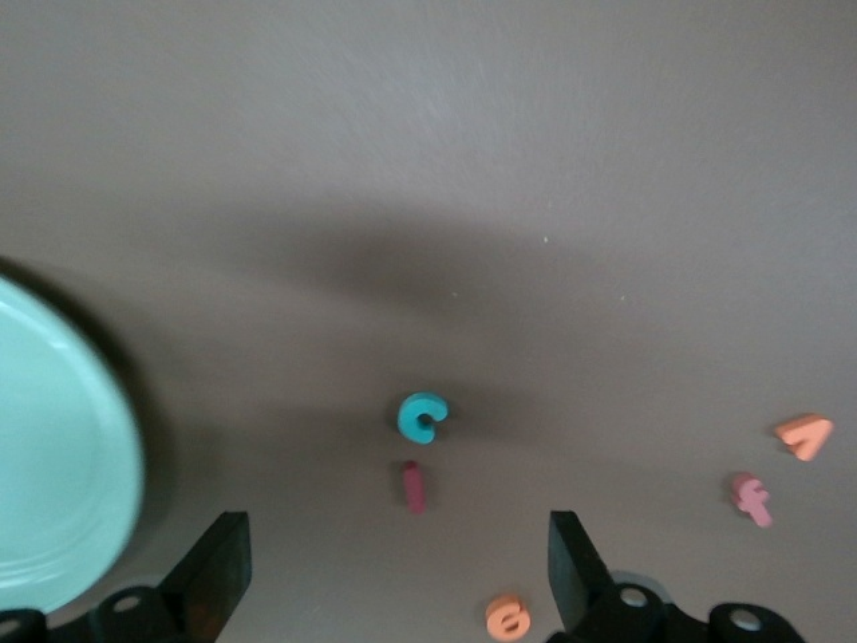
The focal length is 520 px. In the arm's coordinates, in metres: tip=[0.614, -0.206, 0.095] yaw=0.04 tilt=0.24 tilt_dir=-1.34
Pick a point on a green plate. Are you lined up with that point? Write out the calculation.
Green plate: pixel (55, 470)
Where the gripper would land: (402, 388)
Offset right in the image: about -0.172 m
Offset up in the image: about -0.033 m
Image right, in the arm's axes = (cos(yaw), sin(yaw)) = (cos(0.04), sin(0.04)) = (0.999, 0.040)
Image up, in the arm's axes = (-sin(yaw), cos(yaw)) = (-0.040, 0.999)
Move = offset right * image right + offset up * image up = -0.172 * (0.999, 0.040) + (-0.033) * (-0.040, 0.999) = (-0.171, -0.040) m
Target = tip + move = (0.614, -0.206) + (-0.171, -0.040) = (0.443, -0.246) m
Distance to move = sqrt((-0.171)^2 + (-0.040)^2) = 0.176 m
Lined up (within 0.02 m)? 0.176 >= 0.02, so no
